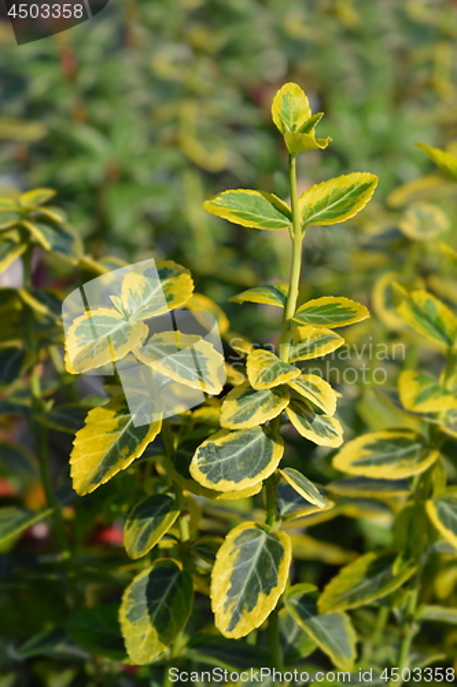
greater camera distance (the variegated shrub seen at (224, 430), point (24, 355)): point (24, 355)
the yellow-edged leaf seen at (249, 577) camera distance: 30.4 cm
spatial distance the variegated shrub seen at (224, 430) to the leaf pair seen at (310, 204): 8.0 cm
distance from camera to the leaf pair seen at (310, 204): 30.0 cm
